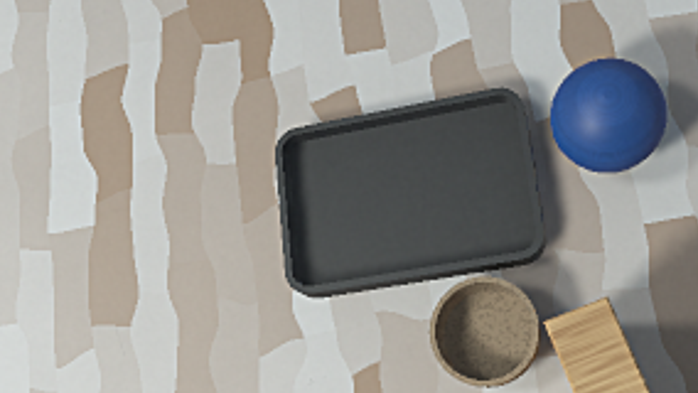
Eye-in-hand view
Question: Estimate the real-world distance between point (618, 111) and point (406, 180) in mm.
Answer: About 94 mm

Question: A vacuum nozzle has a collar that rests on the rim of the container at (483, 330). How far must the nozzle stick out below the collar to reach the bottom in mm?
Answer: About 15 mm

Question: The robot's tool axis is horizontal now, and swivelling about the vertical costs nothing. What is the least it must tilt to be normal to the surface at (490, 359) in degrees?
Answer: About 90°

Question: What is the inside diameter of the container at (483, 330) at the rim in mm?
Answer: About 36 mm

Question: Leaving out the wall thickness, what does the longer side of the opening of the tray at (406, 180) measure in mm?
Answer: About 98 mm

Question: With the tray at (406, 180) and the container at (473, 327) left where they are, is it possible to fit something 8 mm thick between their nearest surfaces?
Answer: No

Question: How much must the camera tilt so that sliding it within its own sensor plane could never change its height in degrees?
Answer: About 23°

